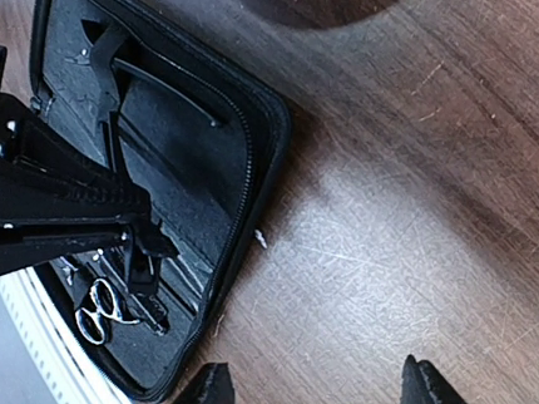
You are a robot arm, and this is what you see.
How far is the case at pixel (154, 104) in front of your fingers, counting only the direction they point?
Roughly 5.0 inches.
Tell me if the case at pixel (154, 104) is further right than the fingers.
Nope.
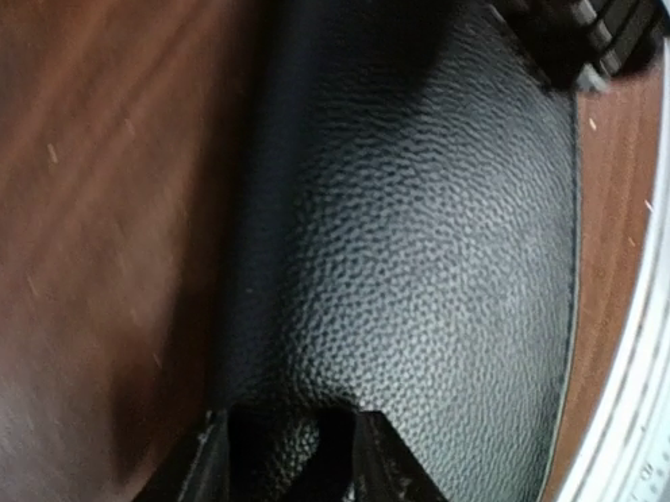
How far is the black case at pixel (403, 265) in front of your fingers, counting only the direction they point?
Roughly 1.6 inches.
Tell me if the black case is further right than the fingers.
Yep.
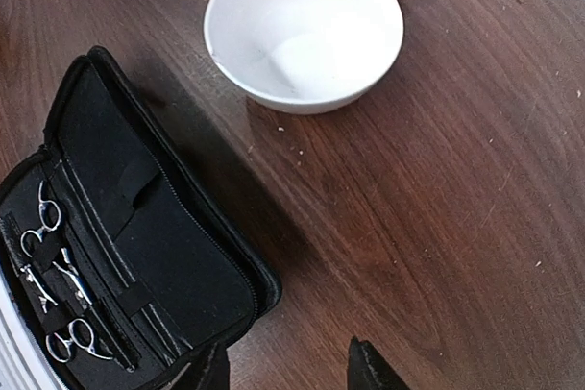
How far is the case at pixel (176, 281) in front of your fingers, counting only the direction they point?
Roughly 3.5 inches.
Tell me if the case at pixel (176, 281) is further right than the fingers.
Nope.
